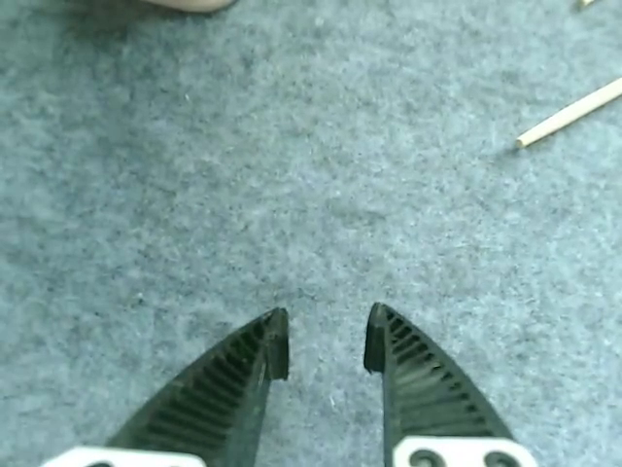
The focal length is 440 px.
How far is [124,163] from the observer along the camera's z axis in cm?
14.2

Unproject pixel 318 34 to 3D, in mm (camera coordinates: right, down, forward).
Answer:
(-1, -72, 158)

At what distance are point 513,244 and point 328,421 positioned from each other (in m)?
0.088

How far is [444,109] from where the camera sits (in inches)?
6.33

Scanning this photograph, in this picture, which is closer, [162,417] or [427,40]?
[162,417]

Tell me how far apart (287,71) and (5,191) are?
0.098 m

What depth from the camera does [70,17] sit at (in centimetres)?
14.6

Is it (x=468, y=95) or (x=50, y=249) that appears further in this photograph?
(x=468, y=95)

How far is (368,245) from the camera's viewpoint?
0.149m

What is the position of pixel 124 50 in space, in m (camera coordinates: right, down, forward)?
(-0.066, -0.062, 0.147)

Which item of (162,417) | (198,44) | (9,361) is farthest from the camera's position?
(198,44)

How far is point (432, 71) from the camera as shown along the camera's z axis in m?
0.162

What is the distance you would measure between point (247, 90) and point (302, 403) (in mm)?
105

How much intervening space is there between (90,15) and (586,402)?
21.4 centimetres

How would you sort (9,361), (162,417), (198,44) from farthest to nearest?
1. (198,44)
2. (9,361)
3. (162,417)

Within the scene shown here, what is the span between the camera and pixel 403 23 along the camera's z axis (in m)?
0.164

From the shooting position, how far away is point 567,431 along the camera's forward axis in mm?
148

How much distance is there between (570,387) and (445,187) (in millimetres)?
81

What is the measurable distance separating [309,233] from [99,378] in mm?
77

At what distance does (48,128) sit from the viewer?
0.140 metres

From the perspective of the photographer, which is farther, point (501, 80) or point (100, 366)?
point (501, 80)

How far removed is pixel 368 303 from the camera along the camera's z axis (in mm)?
146

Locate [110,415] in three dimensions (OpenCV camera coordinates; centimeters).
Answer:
(-6.3, 5.3, 13.0)
